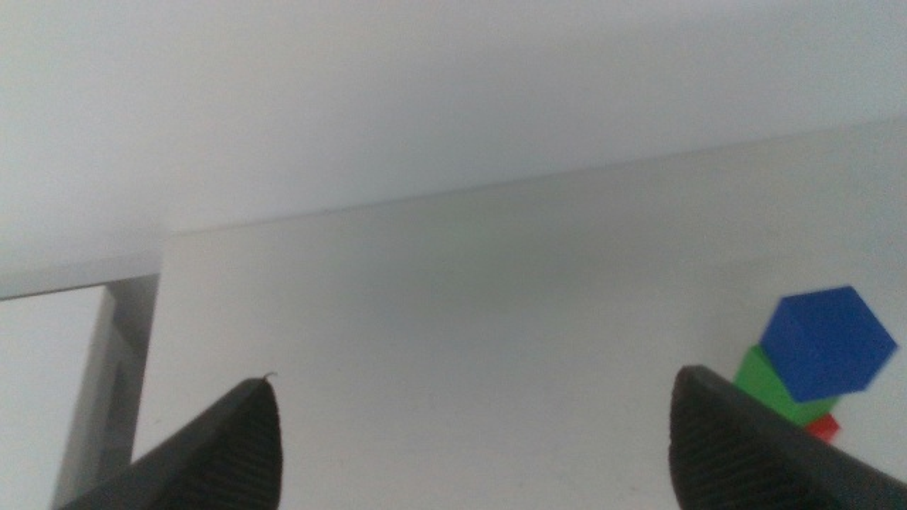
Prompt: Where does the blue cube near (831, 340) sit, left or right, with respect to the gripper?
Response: From what I can see, right.

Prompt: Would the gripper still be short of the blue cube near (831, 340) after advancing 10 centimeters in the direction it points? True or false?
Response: True

